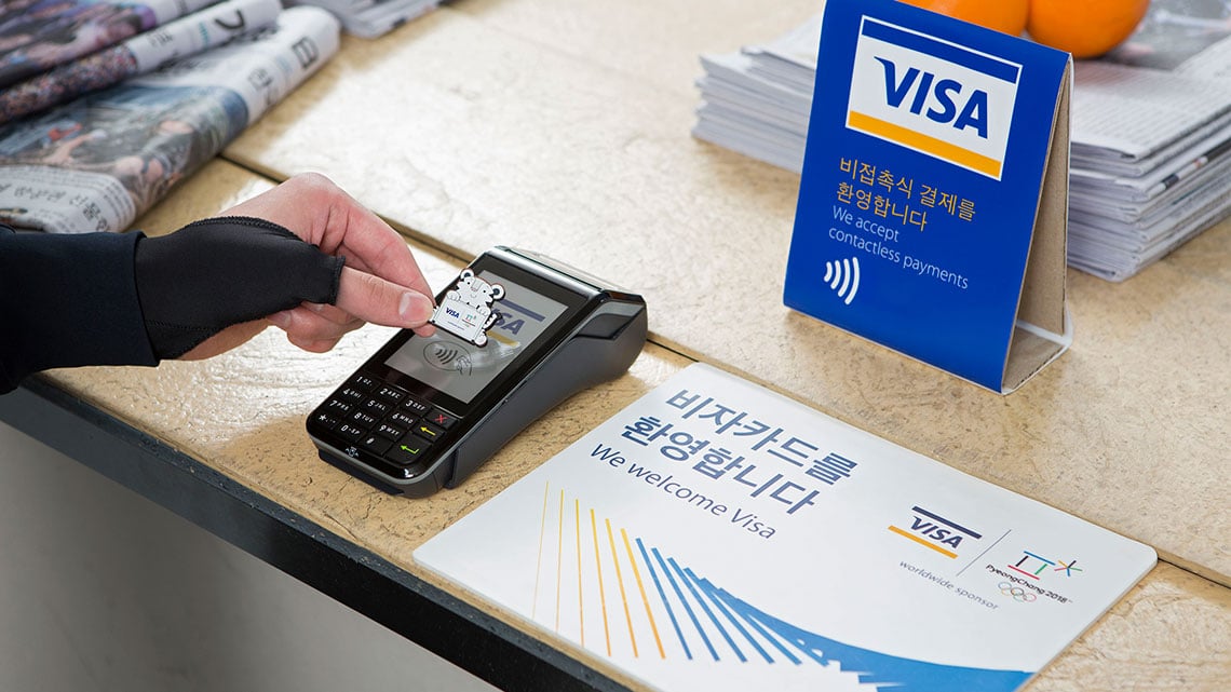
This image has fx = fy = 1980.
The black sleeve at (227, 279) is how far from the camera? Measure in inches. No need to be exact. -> I'd say 40 inches.
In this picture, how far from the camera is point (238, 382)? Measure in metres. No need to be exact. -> It's about 1.10 metres away.
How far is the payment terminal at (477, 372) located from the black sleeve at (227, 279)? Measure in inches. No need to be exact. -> The distance is about 5 inches.
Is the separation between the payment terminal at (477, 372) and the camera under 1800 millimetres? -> yep
